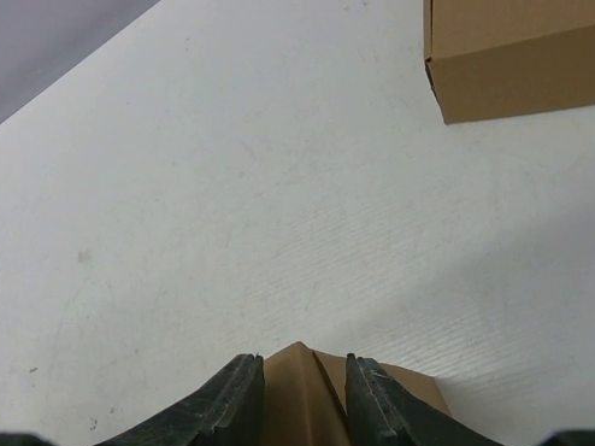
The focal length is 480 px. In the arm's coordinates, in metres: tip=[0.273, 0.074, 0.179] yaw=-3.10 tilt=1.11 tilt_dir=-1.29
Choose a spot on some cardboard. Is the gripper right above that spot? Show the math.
Cardboard: at (500, 57)
Where the gripper would land: (308, 348)
Gap right in the image: about 0.065 m
Gap up in the image: about 0.180 m
Image right, in the arm's axes = (cos(yaw), sin(yaw)) = (cos(-3.10), sin(-3.10)) = (-0.999, -0.042)
Image up, in the arm's axes = (-sin(yaw), cos(yaw)) = (0.042, -0.999)
Move = gap right * image right + gap up * image up = 0.065 * (-0.999, -0.042) + 0.180 * (0.042, -0.999) = (-0.057, -0.183) m
New position = tip + move = (0.273, 0.074) + (-0.057, -0.183) = (0.216, -0.109) m
Length of the move = sqrt((-0.057)^2 + (-0.183)^2) = 0.192 m
Lined up (within 0.02 m)? 0.192 >= 0.02, so no
